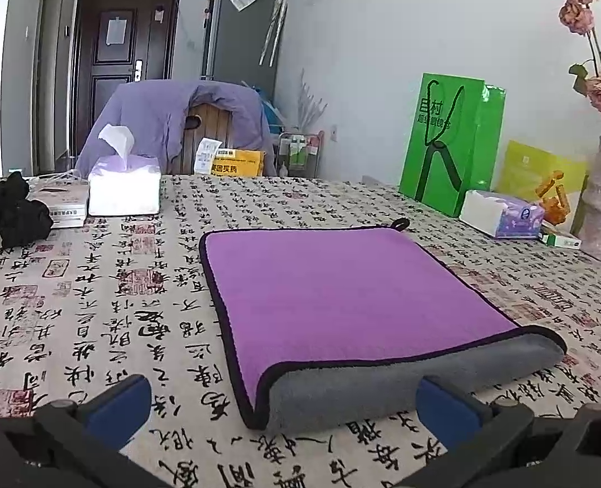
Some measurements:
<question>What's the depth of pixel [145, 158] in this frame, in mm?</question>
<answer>580 mm</answer>
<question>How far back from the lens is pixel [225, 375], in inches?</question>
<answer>10.9 in</answer>
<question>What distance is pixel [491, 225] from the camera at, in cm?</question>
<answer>68.4 cm</answer>
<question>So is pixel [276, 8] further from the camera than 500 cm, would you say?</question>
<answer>nope</answer>
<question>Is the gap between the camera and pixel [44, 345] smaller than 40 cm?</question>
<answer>yep</answer>
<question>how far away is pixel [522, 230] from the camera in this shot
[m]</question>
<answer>0.697 m</answer>
